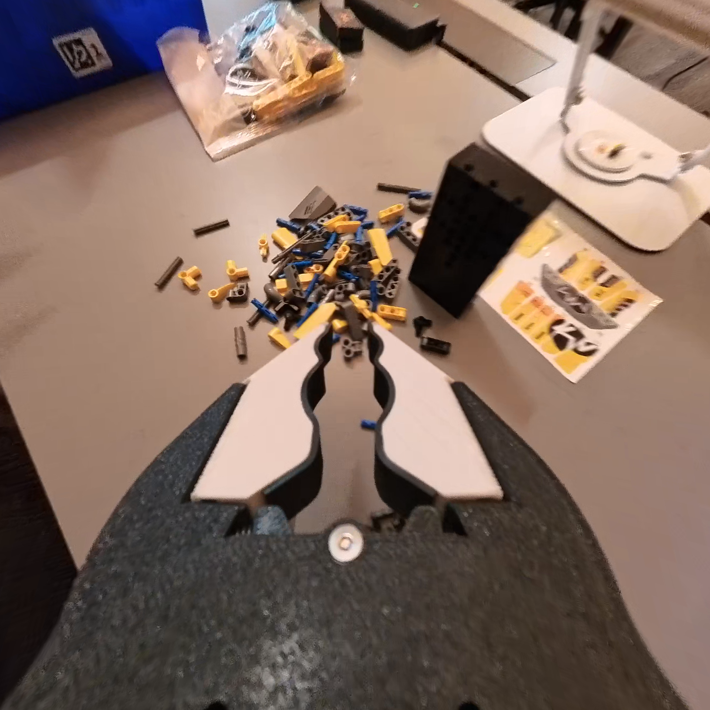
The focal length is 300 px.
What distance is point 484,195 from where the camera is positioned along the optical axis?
0.526 ft

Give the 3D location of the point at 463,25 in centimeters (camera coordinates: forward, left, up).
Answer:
(42.9, -15.6, 47.5)

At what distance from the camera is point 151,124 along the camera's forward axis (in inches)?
12.40

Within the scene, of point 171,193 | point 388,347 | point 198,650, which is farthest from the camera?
point 171,193

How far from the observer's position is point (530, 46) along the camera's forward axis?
0.416 m

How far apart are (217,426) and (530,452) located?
0.264 ft

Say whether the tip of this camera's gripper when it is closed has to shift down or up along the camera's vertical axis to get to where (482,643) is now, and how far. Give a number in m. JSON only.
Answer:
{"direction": "down", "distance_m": 0.055}

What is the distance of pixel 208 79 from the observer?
0.317 meters

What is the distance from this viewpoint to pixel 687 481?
204mm

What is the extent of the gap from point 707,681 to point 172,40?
2.224 ft

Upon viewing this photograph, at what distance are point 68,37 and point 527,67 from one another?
0.523 metres

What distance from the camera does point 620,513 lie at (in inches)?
7.66

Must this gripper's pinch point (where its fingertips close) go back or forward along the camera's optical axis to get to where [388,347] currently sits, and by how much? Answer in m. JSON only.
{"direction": "back", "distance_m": 0.038}

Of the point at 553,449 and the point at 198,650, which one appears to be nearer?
the point at 198,650

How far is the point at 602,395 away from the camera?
0.225 m

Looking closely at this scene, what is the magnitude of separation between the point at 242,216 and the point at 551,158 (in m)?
0.331

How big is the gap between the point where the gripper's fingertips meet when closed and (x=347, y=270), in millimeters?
113

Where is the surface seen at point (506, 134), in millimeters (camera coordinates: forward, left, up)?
(333, -170, 247)

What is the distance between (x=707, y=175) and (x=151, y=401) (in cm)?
58.1

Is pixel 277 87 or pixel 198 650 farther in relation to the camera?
pixel 277 87

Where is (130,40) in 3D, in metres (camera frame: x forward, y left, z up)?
(0.316, 0.238, 0.333)

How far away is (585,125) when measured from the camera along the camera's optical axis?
0.340 m

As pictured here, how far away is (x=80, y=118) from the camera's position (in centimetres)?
31.3

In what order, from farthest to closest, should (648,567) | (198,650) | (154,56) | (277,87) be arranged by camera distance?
(154,56), (277,87), (648,567), (198,650)

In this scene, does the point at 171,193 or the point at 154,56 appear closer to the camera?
the point at 171,193

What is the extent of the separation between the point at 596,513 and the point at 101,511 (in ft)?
1.022

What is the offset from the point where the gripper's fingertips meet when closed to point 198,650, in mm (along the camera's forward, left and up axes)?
(-112, 21, -55)
